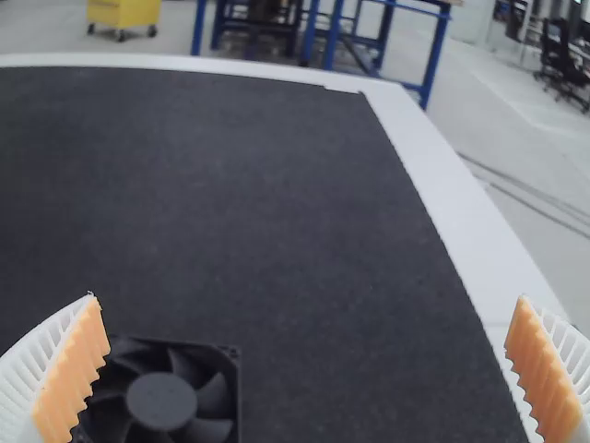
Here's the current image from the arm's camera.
Which would the camera see as farther away: the spot at pixel (x=90, y=175) or the spot at pixel (x=328, y=318)?
the spot at pixel (x=90, y=175)
Which would the camera see as farther away: the spot at pixel (x=454, y=423) or the spot at pixel (x=222, y=254)?
the spot at pixel (x=222, y=254)
Which would the camera see as farther away: the spot at pixel (x=323, y=248) or the spot at pixel (x=573, y=192)?
the spot at pixel (x=573, y=192)
